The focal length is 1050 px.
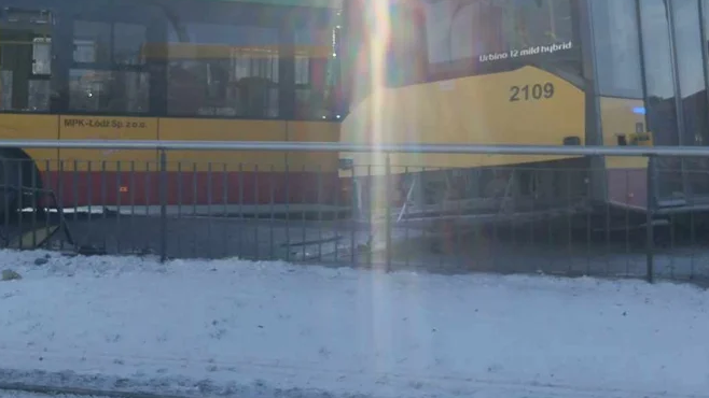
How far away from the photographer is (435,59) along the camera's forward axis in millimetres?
10950

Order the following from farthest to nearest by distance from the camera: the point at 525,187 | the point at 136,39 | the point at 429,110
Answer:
the point at 136,39
the point at 429,110
the point at 525,187

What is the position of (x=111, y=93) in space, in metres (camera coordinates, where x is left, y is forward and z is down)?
(3.11, 13.23, -1.35)

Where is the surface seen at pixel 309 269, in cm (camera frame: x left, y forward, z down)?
(36, 845, 56)

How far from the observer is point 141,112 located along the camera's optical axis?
43.9ft

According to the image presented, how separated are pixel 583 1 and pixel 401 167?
104 inches

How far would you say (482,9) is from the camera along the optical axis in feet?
34.4

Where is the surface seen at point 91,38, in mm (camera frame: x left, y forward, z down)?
(3356, 13129, -2048)

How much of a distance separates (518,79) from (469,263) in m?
2.51

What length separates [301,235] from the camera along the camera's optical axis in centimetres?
862

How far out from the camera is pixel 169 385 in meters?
6.47

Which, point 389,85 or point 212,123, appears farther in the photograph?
point 212,123

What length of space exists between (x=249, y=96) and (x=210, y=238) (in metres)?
5.69

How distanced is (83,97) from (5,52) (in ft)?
3.58

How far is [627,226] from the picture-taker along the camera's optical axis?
7804 mm

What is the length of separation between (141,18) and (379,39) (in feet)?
12.2

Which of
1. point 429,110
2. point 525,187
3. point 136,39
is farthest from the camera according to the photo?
point 136,39

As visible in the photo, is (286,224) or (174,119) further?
(174,119)

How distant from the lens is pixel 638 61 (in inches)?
412

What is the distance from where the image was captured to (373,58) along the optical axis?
1160cm

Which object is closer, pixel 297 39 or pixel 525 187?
pixel 525 187

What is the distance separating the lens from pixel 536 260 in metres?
8.23

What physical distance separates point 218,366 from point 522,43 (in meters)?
4.87
